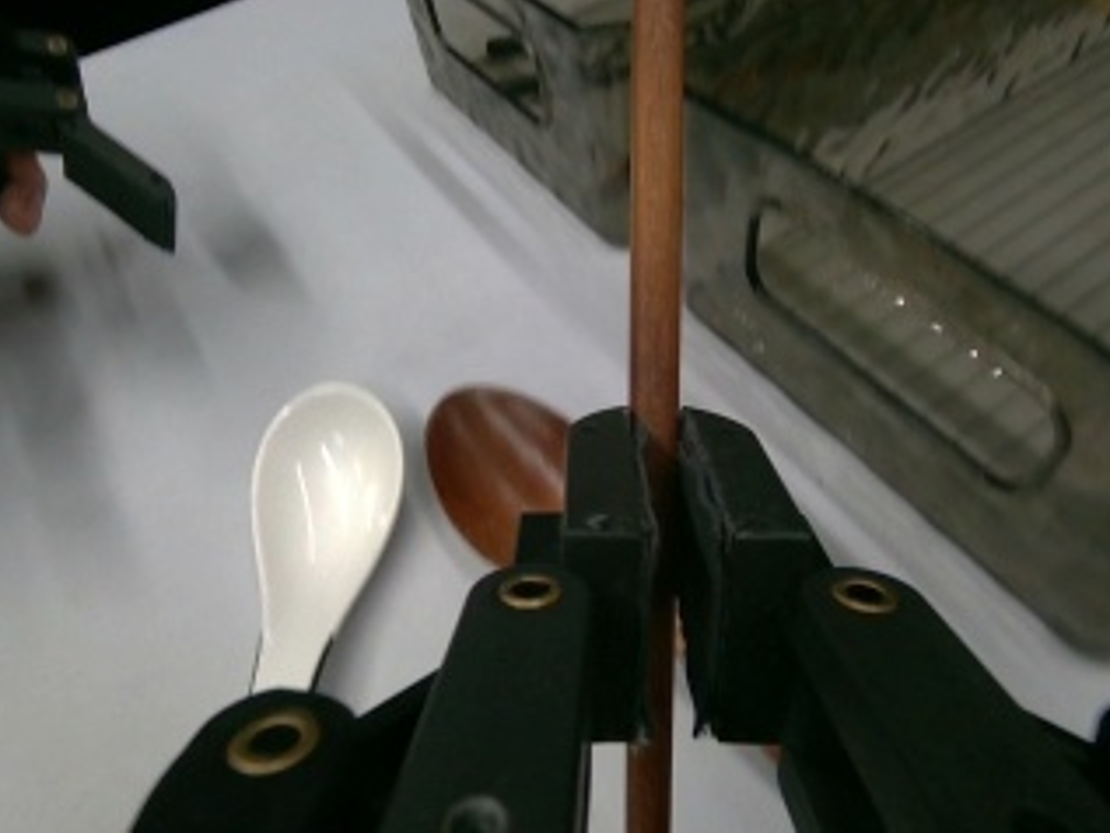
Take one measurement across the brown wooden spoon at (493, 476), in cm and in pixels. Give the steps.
True size ~ 4.5 cm
Opposite edges: (488, 557), (499, 389)
Size in the image = sqrt((499 - 488)**2 + (557 - 389)**2) = 168 px
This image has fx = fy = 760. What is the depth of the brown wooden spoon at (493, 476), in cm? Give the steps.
Depth = focal length * true size / size in the image = 760 * 4.5 / 168 = 20.4 cm
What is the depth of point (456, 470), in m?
0.197
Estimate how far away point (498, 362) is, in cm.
23.8
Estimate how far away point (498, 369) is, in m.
0.236
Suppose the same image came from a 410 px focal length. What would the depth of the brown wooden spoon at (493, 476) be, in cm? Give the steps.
Depth = focal length * true size / size in the image = 410 * 4.5 / 168 = 11.0 cm
